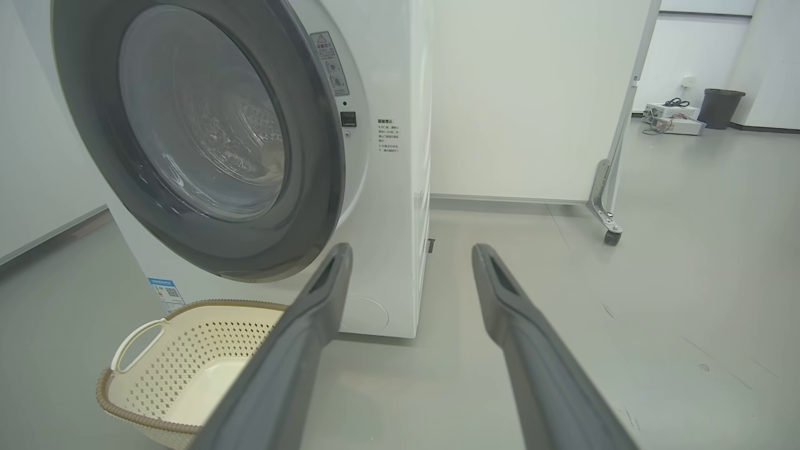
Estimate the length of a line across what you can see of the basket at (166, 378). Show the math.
True span ~ 22.7 cm
Edges: (134, 424), (222, 300)
Span in the image = sqrt((222 - 134)**2 + (424 - 300)**2) = 152 px
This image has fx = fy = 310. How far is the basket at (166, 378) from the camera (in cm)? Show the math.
Distance from the camera = focal length * true span / span in the image = 310 * 22.7 / 152 = 46.3 cm
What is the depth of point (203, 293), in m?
0.635
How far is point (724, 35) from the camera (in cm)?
244.5
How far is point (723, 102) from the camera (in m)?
2.482
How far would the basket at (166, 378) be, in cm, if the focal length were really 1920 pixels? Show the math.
Distance from the camera = focal length * true span / span in the image = 1920 * 22.7 / 152 = 286.7 cm
